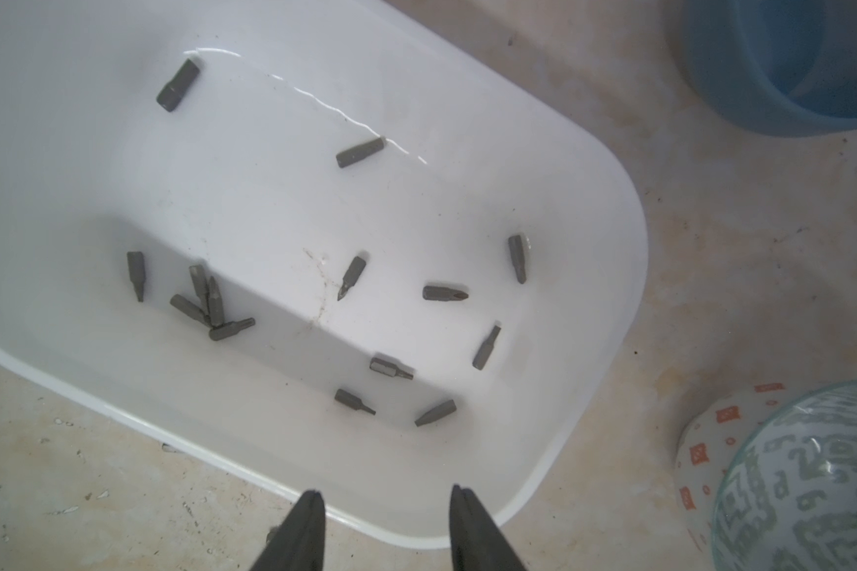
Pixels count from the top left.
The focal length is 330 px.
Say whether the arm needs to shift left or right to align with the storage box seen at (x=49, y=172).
Left
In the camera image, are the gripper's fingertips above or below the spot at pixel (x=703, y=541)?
Above
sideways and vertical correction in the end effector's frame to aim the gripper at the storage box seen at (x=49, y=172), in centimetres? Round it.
15 cm left, then 7 cm up
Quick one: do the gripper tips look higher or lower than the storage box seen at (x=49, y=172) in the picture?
Lower
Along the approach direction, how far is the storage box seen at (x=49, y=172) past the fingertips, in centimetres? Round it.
9 cm
